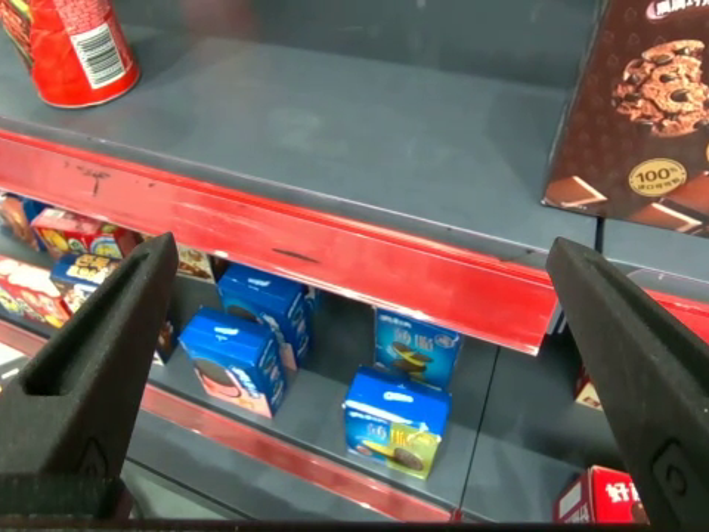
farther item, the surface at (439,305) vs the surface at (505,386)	the surface at (505,386)
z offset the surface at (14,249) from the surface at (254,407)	17.5cm
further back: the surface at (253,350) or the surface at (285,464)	the surface at (285,464)
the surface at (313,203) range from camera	24.8cm
